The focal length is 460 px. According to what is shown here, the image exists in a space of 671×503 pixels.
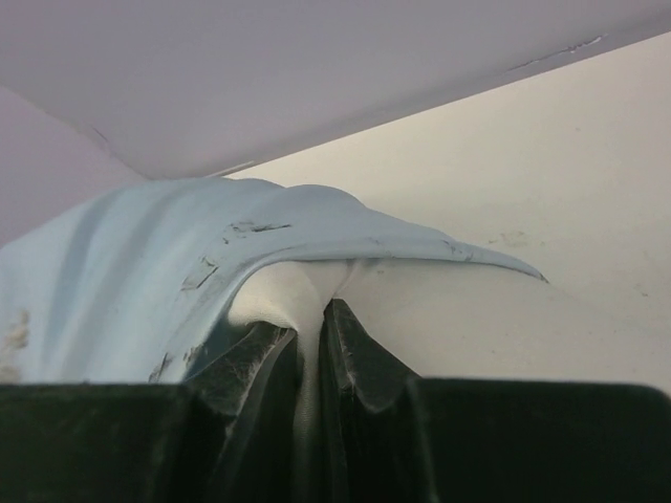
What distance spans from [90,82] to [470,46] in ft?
1.662

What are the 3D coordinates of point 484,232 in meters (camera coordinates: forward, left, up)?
(0.476, -0.154, 0.020)

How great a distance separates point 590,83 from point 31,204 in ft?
2.449

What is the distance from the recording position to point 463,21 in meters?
0.486

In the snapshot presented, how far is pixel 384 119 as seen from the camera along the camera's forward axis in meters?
0.628

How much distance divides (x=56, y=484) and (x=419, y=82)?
597 mm

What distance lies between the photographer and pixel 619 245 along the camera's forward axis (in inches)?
15.82

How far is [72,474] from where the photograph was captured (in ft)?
0.095

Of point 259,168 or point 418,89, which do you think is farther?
point 259,168

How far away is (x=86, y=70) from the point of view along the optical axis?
1.975 ft

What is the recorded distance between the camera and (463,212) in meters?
0.500

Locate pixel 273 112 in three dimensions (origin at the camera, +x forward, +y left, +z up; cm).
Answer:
(64.4, 8.9, 19.8)

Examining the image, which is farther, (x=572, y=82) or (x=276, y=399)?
(x=572, y=82)

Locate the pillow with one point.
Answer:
[296,288]

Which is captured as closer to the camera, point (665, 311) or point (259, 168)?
point (665, 311)

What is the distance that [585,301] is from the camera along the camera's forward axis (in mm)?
396

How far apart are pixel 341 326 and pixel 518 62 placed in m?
0.525

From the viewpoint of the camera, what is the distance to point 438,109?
58.3 centimetres
